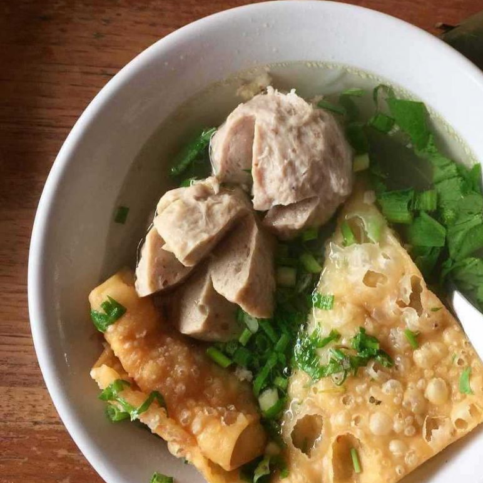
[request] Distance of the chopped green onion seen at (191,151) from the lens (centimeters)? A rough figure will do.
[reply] 33 cm.
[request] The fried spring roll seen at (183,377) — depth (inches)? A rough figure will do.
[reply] 12 in.
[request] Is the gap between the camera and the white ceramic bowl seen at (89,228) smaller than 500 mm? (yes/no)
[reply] Yes.
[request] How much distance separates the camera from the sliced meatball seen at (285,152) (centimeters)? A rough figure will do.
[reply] 31 cm.
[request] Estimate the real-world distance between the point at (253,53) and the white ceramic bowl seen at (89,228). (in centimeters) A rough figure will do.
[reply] 8 cm.
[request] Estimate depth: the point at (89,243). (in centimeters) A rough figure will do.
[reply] 32 cm.
